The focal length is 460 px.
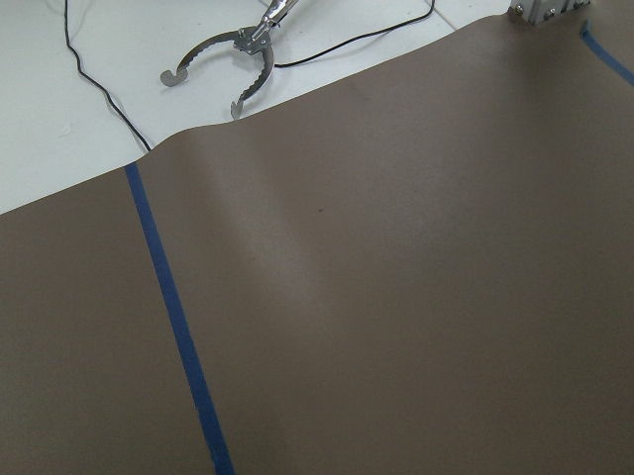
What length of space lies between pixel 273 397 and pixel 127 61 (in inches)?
20.68

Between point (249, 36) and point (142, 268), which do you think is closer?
point (142, 268)

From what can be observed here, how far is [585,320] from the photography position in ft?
0.908

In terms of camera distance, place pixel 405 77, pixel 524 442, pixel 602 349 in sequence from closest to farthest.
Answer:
1. pixel 524 442
2. pixel 602 349
3. pixel 405 77

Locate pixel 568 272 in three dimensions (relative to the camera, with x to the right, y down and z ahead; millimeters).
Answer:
(160, 21, 294)

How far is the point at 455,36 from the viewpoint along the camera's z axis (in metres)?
0.417

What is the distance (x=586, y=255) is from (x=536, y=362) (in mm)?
83

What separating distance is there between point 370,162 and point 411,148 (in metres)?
0.034

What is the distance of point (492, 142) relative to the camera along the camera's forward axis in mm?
352

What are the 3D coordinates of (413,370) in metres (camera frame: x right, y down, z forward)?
(0.057, 0.077, 0.272)

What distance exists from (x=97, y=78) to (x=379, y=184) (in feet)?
1.487

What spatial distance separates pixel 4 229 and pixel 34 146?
0.778 feet

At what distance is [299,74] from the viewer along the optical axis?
56.8 centimetres

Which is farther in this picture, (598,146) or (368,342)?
(598,146)

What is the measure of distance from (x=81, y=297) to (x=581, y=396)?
319mm

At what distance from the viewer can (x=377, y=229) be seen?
0.323m

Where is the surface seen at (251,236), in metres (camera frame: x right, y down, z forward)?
(-0.048, -0.003, 0.330)

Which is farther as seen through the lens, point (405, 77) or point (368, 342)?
point (405, 77)

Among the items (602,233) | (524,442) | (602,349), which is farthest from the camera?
(602,233)

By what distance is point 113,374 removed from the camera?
28.8cm

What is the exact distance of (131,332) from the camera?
30.2 cm

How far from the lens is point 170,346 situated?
0.966ft

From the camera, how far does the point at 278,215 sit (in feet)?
1.108
